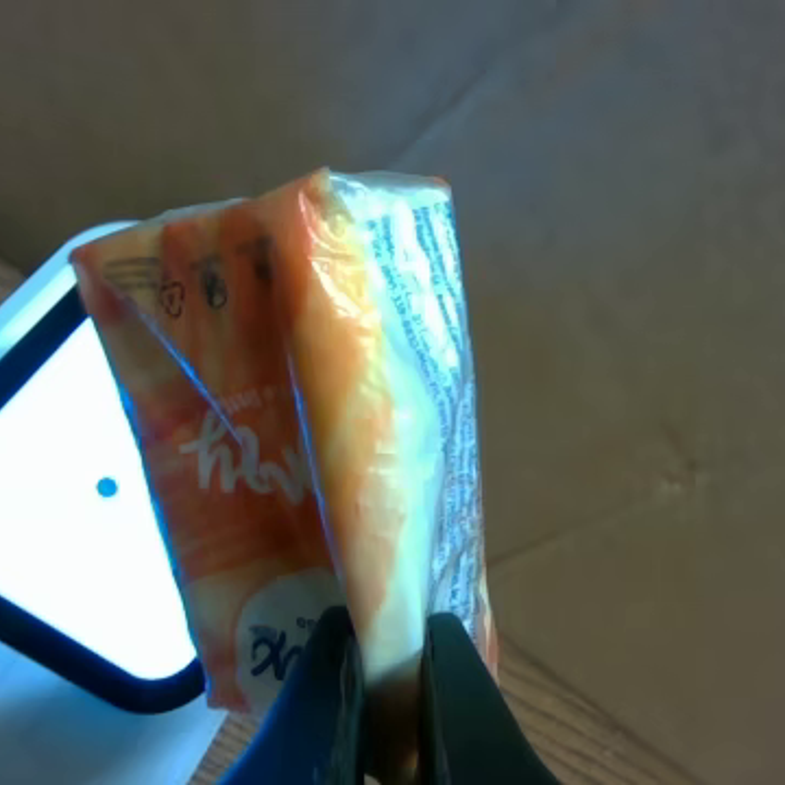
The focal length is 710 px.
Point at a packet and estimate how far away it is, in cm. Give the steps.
Pixel: (352, 330)
Edge pixels: (252, 198), (397, 719)
Apparent span = sqrt((397 - 252)^2 + (719 - 198)^2) = 541 px
Actual span: about 6.1 cm
Distance from the camera = focal length * actual span / apparent span = 710 * 6.1 / 541 = 8.0 cm
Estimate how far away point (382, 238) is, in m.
0.080
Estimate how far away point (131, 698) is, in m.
0.132
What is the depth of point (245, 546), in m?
0.094
